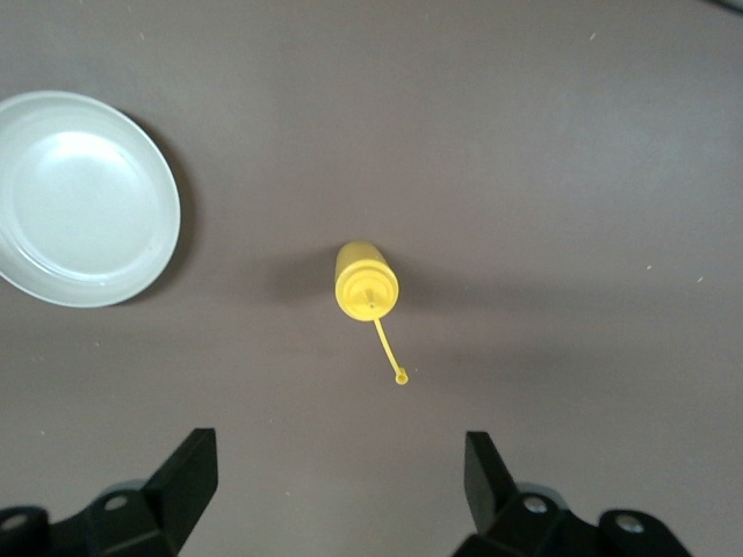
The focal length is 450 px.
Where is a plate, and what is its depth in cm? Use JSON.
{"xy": [91, 209], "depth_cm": 44.1}
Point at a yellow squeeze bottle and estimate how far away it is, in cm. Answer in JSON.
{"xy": [367, 289], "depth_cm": 32.9}
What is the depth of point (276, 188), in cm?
45.3
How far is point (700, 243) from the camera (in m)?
0.495
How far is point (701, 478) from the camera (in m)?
0.564
